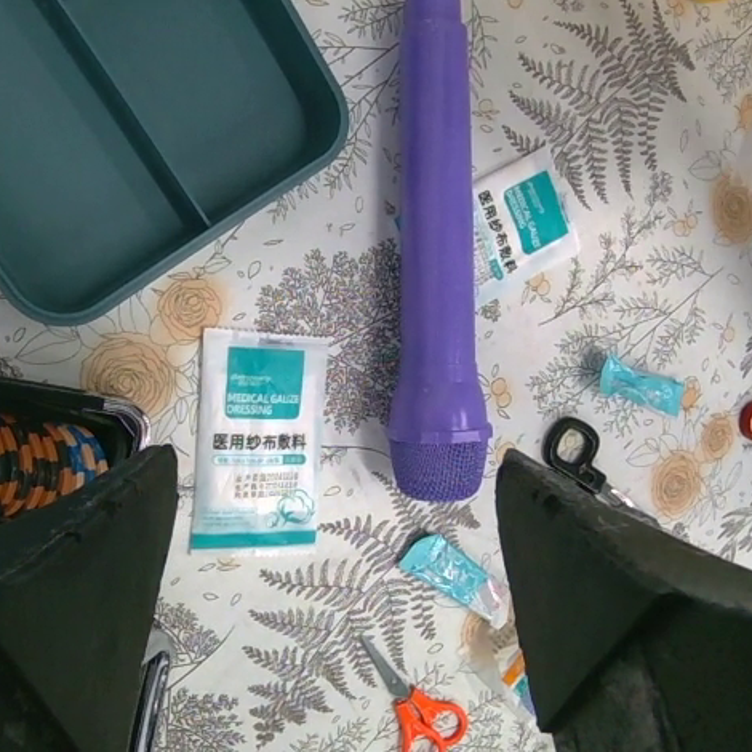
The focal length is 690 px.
Relative to the tray at pixel (100, 112), is the camera's pointing error a leftward one?
1: yes
2: no
-> 2
Starting at the gauze sachet at pixel (264, 372) and applying the offset to the purple plastic torch-shaped cylinder at pixel (439, 420) twice, on which side of the purple plastic torch-shaped cylinder at pixel (439, 420) do you land, left or right?
1: right
2: left
-> 1
If a text caption were centered exactly between the gauze sachet at pixel (264, 372) and the purple plastic torch-shaped cylinder at pixel (439, 420), on which side of the caption would the purple plastic torch-shaped cylinder at pixel (439, 420) be: left or right?
1: right
2: left
-> 1
Turning the photo upside down by flipping it top to bottom, on which side would the tray at pixel (100, 112) appear, right or left?
1: right
2: left
-> 2
